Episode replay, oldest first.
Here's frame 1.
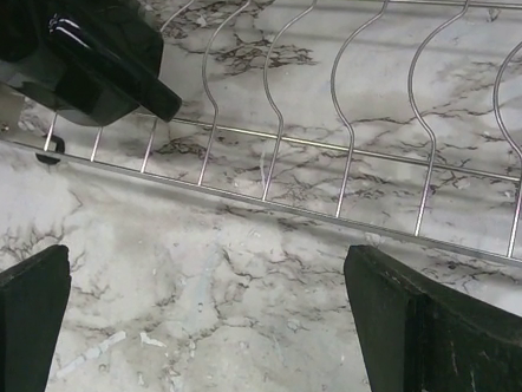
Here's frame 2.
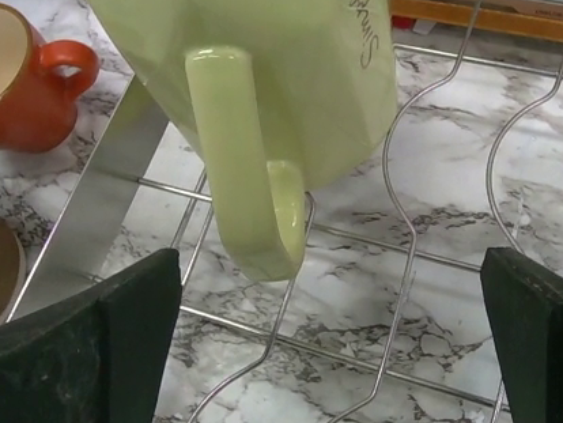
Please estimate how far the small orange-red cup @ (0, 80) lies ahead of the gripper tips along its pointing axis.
10.1 centimetres
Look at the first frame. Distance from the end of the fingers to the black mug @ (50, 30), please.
12.8 centimetres
